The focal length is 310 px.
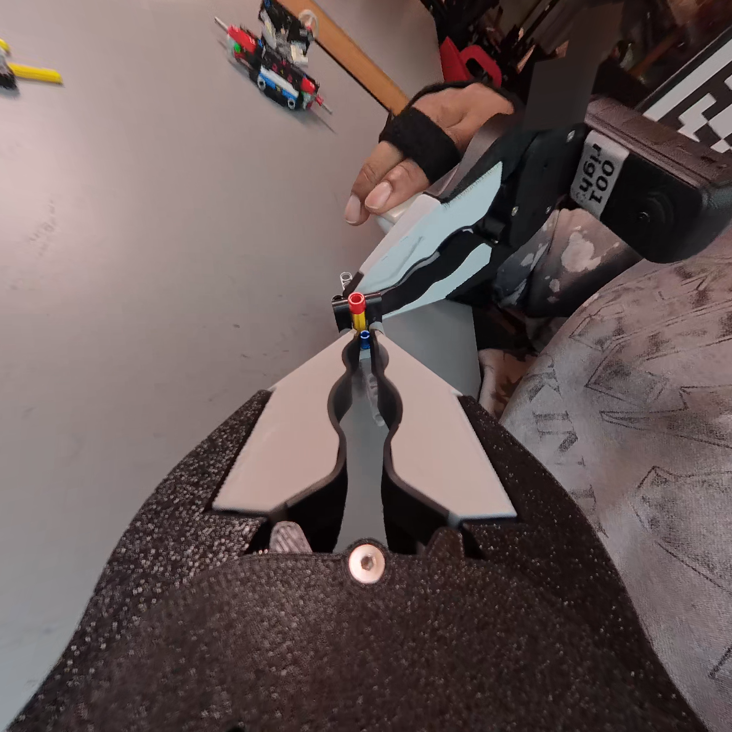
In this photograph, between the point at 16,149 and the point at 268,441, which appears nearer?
the point at 268,441

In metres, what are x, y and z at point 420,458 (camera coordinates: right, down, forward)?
(0.013, 0.023, 0.075)

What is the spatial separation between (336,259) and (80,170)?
0.567 feet

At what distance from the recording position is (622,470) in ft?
0.68

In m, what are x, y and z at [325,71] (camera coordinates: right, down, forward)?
(-0.058, -0.420, 0.438)

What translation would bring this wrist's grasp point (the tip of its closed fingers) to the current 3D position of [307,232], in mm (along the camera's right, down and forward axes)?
(-52, -103, 118)

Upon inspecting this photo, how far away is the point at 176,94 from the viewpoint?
24.9cm

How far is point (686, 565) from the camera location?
172 millimetres

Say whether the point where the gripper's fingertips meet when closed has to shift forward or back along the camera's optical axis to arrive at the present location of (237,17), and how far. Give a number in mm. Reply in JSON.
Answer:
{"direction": "forward", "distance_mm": 204}

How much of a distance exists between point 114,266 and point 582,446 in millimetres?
325

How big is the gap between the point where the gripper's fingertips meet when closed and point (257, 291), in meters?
0.10

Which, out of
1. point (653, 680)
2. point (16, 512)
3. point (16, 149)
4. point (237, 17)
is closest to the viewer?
point (653, 680)

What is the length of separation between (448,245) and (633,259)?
243mm

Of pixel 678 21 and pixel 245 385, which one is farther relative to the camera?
pixel 678 21

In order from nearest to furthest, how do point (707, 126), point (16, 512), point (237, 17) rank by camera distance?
point (16, 512) → point (237, 17) → point (707, 126)

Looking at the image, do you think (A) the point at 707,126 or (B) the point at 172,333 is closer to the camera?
(B) the point at 172,333

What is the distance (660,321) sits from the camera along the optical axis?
233mm

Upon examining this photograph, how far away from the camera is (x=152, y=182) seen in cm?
20.2

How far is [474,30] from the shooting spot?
3.51 meters

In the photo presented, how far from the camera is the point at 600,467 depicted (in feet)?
0.71

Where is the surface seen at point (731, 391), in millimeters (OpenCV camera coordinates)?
(222, 15, 187)

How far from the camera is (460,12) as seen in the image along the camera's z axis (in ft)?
7.70

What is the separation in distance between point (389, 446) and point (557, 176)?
0.20 metres

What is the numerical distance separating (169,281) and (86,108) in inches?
5.17

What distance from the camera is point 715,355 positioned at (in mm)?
201

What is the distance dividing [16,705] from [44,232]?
0.19 meters

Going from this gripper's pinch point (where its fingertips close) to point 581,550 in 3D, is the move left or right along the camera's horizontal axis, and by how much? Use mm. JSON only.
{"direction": "right", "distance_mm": 40}
